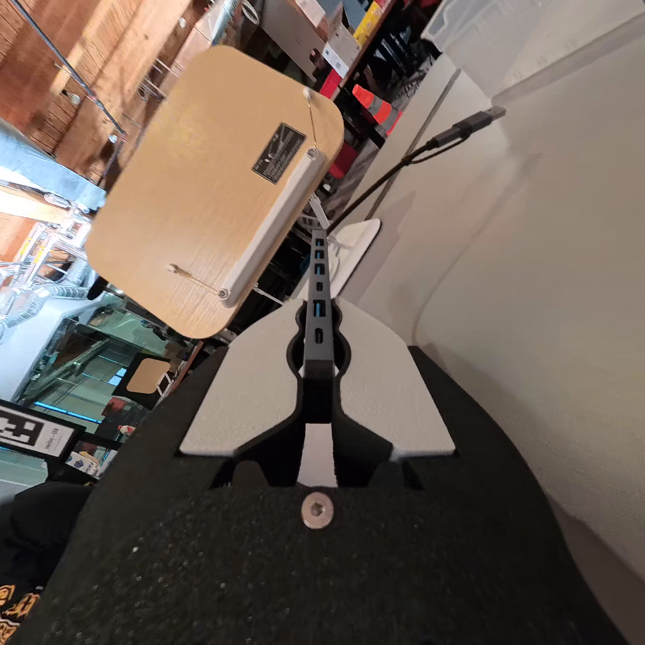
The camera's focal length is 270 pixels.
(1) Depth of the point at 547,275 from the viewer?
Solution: Roughly 6.2 in.
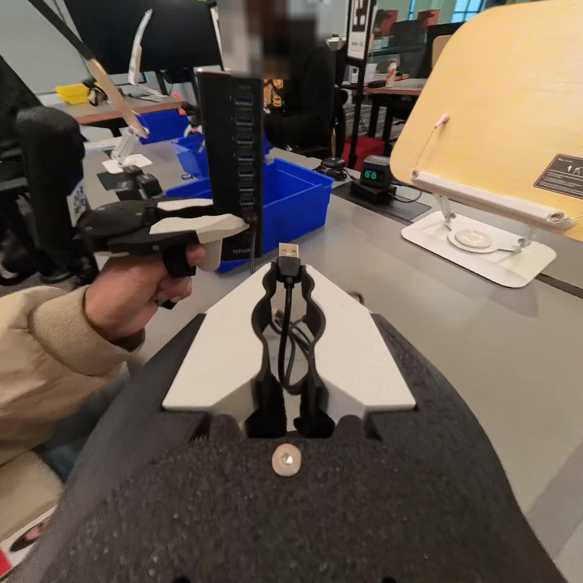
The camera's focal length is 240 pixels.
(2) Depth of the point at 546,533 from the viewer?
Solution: Roughly 7.8 in.
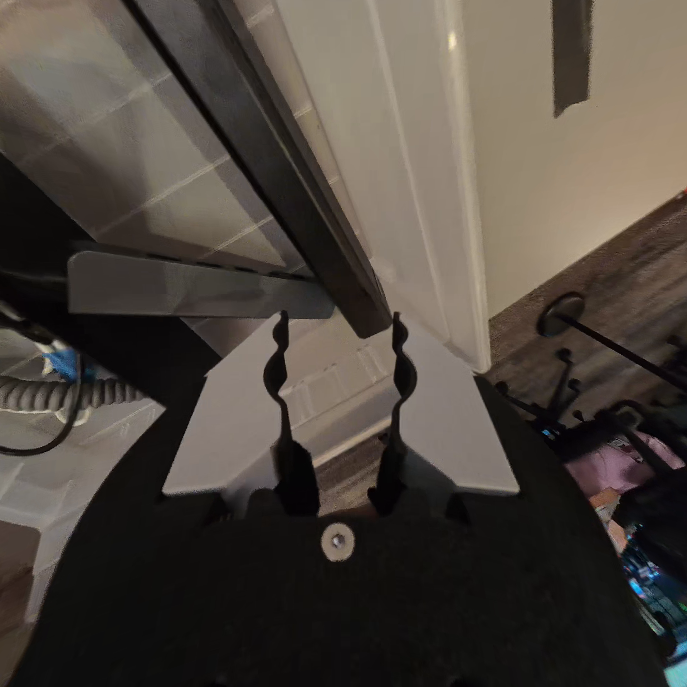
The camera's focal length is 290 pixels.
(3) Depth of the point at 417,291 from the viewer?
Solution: Roughly 6.3 in.
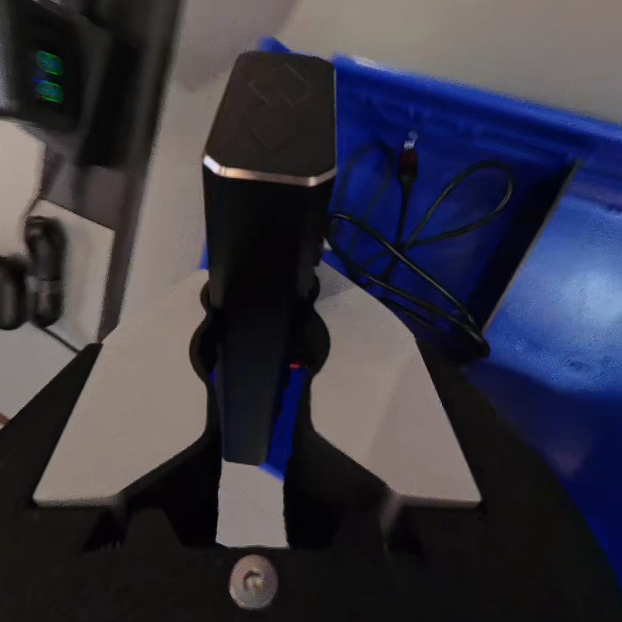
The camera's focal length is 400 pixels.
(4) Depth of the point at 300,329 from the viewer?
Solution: Roughly 4.3 in.
